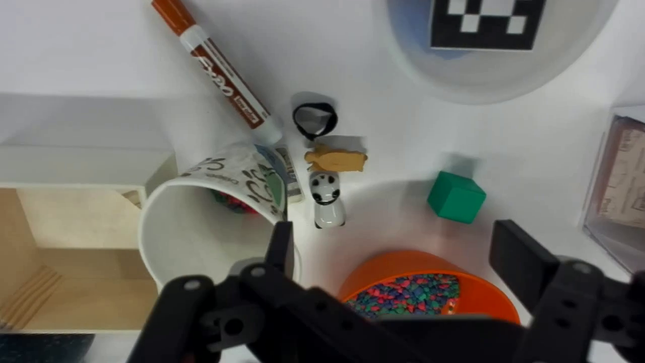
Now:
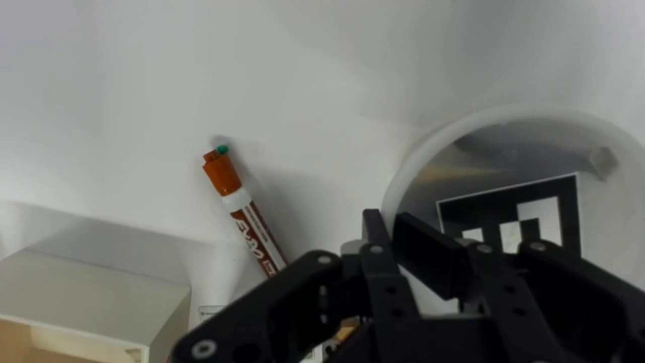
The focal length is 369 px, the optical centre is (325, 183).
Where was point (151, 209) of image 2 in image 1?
[115, 72]
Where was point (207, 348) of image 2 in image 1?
on the gripper
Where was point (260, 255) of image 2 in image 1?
[229, 92]
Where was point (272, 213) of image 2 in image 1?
[233, 51]
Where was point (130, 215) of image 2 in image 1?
[95, 83]
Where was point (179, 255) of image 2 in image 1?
[154, 117]
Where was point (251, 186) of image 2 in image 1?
[205, 25]
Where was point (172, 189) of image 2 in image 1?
[129, 45]
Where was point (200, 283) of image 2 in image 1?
[182, 143]
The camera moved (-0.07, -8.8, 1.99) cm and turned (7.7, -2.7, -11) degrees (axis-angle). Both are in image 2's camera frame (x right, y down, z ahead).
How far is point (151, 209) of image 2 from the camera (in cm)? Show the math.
In image 1: (115, 72)
Lens distortion: small
With the camera's turn undone = (115, 72) rotated by (-7.7, 2.7, 11) degrees = (163, 92)
Parallax in y = 92 - 209 = -117 px
Pixels from centre = 92 - 183 = -91 px
Depth = (focal length × move down - pixels from centre × move ahead) / parallax = (369 × (-8.8) - (-91) × 1.99) / (-117) = (-3247.2 - (-181.09)) / (-117) = -3066.11 / (-117) = 26.2 cm
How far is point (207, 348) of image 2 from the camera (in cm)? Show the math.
In image 1: it moves with the camera, so can't triangulate
Depth ≈ 8.3 cm
